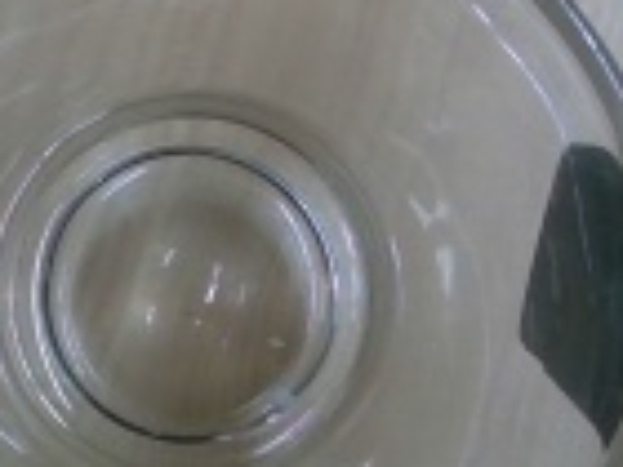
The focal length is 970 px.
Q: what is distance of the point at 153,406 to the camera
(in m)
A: 0.155
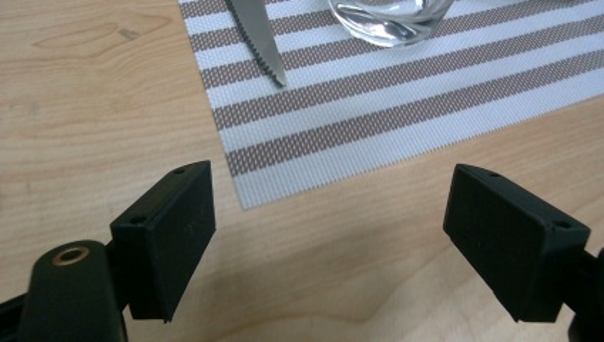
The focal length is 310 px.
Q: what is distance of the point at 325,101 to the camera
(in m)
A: 0.145
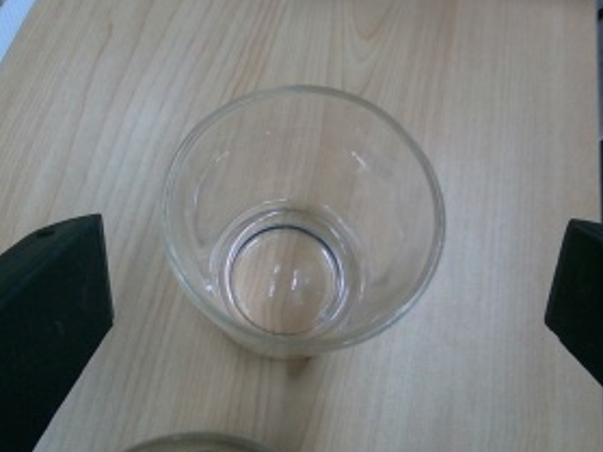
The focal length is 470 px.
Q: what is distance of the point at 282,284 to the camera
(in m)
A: 0.197
